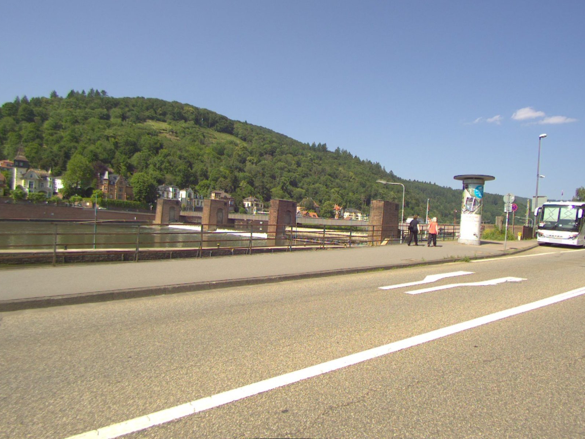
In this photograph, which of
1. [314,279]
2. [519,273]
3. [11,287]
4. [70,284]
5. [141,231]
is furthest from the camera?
[519,273]

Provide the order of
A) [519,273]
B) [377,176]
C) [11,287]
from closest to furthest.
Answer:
1. [11,287]
2. [519,273]
3. [377,176]

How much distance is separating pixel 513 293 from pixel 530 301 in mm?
849

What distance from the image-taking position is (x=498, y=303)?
6.87 meters

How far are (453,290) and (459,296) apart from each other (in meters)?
0.87

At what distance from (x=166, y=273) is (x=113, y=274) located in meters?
1.12

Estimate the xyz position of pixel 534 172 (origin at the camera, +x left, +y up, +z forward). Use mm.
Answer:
(-24561, 4598, 37198)

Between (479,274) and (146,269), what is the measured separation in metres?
9.39

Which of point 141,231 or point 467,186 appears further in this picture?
point 467,186

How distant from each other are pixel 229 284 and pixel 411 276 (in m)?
5.17

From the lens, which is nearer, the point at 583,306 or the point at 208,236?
the point at 583,306

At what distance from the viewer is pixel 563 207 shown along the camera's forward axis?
2795 centimetres

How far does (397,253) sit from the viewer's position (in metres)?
14.7

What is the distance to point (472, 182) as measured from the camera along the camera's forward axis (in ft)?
76.8

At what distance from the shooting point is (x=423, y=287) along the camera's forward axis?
336 inches

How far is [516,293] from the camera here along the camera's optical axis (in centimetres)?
788

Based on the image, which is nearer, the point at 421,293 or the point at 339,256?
the point at 421,293

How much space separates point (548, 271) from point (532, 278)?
2074 millimetres

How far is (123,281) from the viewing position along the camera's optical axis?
7370 mm

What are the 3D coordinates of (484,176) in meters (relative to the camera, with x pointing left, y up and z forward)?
(-12.49, 2.71, 23.79)

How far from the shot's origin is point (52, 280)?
23.1 feet

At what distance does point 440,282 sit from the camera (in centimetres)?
924

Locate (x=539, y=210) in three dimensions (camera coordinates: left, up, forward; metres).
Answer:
(-19.41, 0.63, 28.79)
